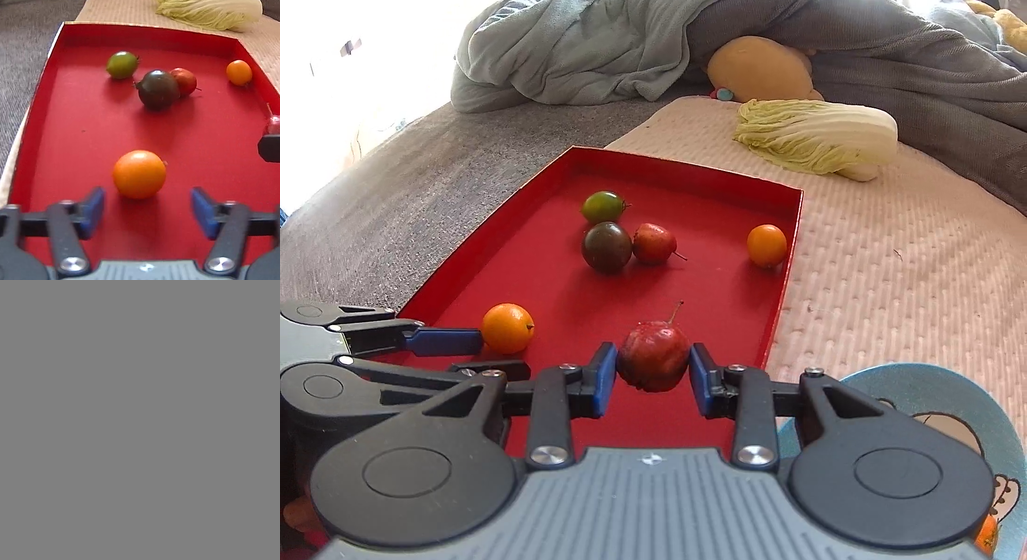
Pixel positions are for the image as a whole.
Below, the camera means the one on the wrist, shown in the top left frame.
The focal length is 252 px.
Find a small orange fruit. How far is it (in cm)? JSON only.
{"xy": [239, 72], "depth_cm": 28.2}
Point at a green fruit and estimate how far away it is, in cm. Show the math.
Position in the image: (122, 64)
Endpoints: (108, 59), (134, 72)
Apparent size = √((134 − 108)² + (72 − 59)²) = 29 px
True size ≈ 3.1 cm
Distance from the camera = focal length × true size / apparent size = 252 × 3.1 / 29 = 26.9 cm
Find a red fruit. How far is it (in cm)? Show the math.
Position in the image: (185, 81)
Endpoints: (179, 67), (190, 93)
Apparent size = √((190 − 179)² + (93 − 67)²) = 28 px
True size ≈ 2.9 cm
Distance from the camera = focal length × true size / apparent size = 252 × 2.9 / 28 = 26.1 cm
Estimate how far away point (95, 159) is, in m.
0.197
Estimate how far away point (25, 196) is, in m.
0.153
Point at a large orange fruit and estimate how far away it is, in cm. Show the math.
Position in the image: (139, 174)
Endpoints: (112, 174), (166, 174)
Apparent size = 166 − 112 = 54 px
True size ≈ 3.6 cm
Distance from the camera = focal length × true size / apparent size = 252 × 3.6 / 54 = 16.8 cm
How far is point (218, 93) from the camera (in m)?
0.279
